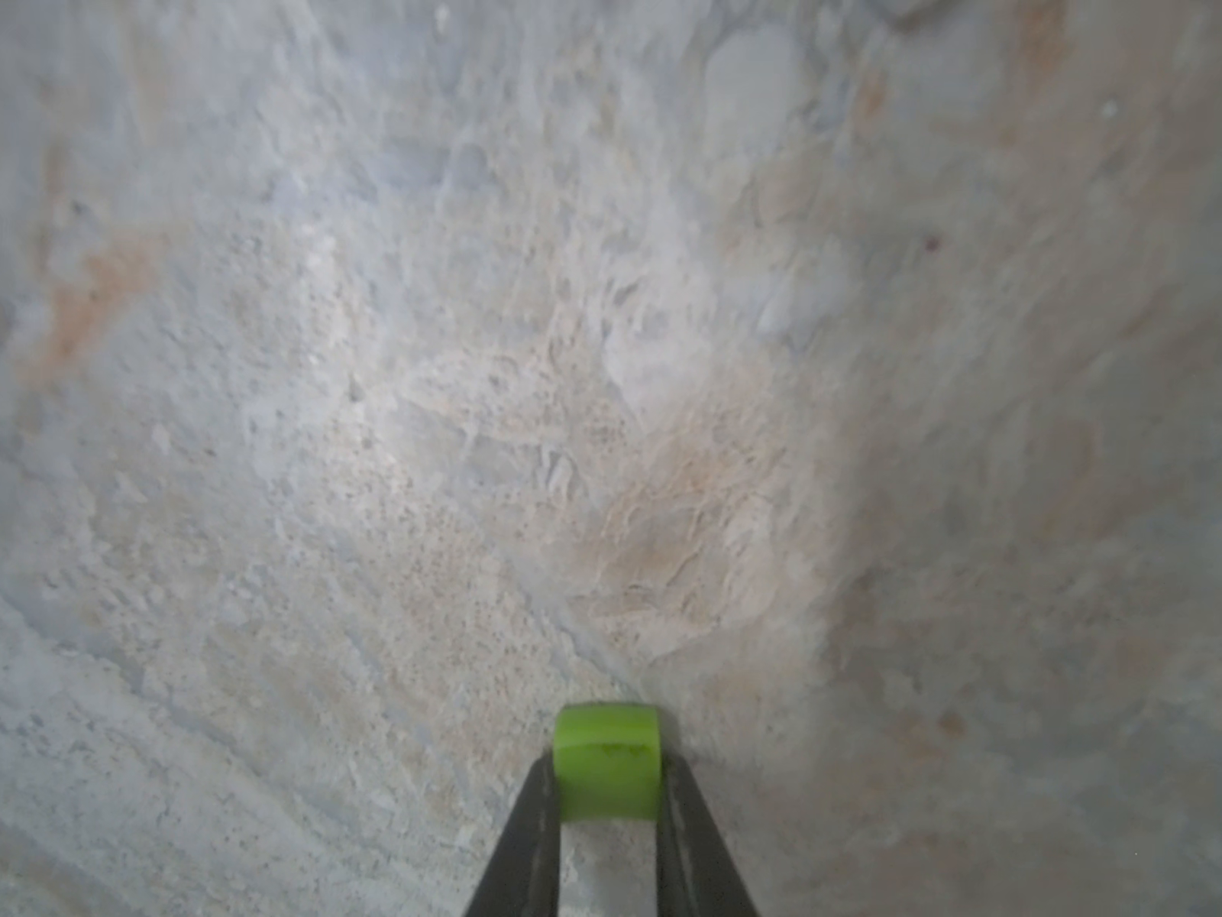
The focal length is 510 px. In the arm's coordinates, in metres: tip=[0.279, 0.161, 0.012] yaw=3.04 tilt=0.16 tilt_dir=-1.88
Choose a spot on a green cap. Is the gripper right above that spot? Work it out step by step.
Green cap: at (609, 742)
Spot straight below the gripper: (609, 778)
Offset right in the picture: about 0.000 m
Offset up in the picture: about 0.012 m
Picture right, in the arm's axes = (cos(yaw), sin(yaw)) = (cos(3.04), sin(3.04)) = (-0.995, 0.101)
Picture up, in the arm's axes = (-sin(yaw), cos(yaw)) = (-0.101, -0.995)
Move = offset right * picture right + offset up * picture up = 0.000 * (-0.995, 0.101) + 0.012 * (-0.101, -0.995) = (-0.001, -0.012) m
Goal = tip + move = (0.279, 0.161) + (-0.001, -0.012) = (0.278, 0.149) m
Distance to move = sqrt((-0.001)^2 + (-0.012)^2) = 0.012 m
Lined up (within 0.02 m)? 0.012 < 0.02, so yes
